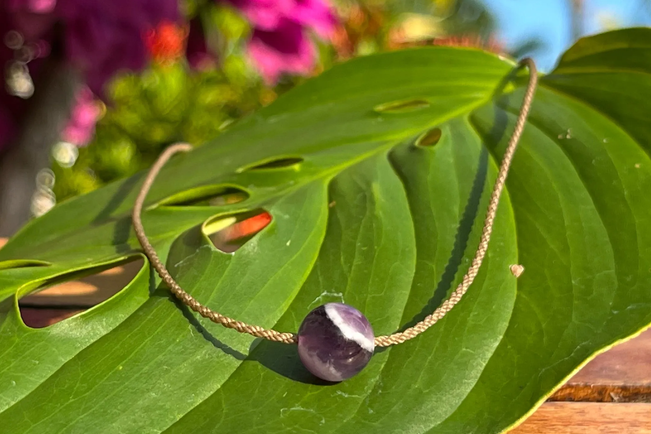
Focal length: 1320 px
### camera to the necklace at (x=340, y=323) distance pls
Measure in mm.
198 mm or so.

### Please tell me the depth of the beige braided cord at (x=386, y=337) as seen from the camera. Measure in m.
Approximately 0.205 m.

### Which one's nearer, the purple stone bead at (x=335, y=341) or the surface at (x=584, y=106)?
The purple stone bead at (x=335, y=341), I think.

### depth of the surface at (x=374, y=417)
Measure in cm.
Close to 19.6 cm.

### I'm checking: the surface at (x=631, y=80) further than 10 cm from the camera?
Yep.

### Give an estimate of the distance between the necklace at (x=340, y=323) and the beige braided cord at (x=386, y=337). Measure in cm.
Estimated: 1.1 cm.

